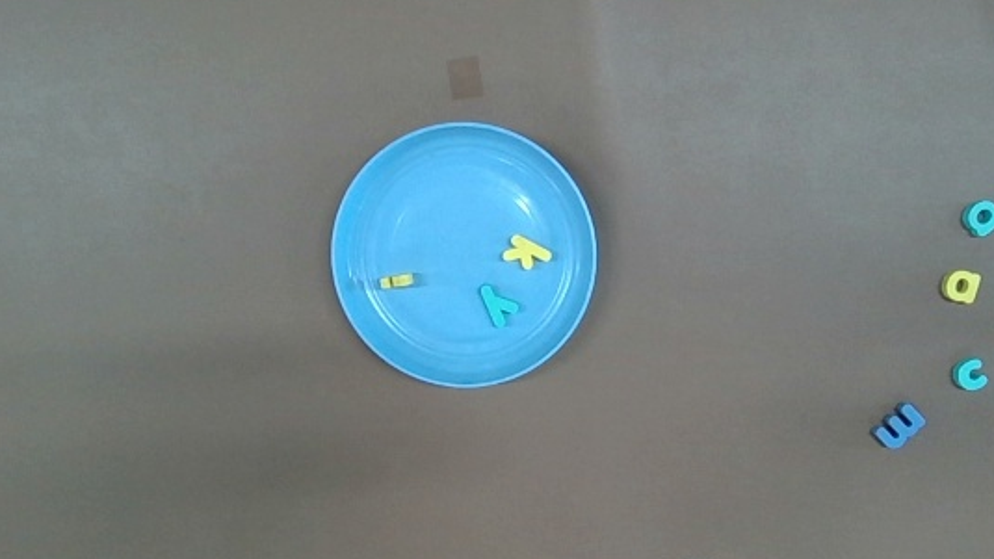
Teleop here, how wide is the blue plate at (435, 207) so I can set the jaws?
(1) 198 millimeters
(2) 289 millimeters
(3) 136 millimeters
1
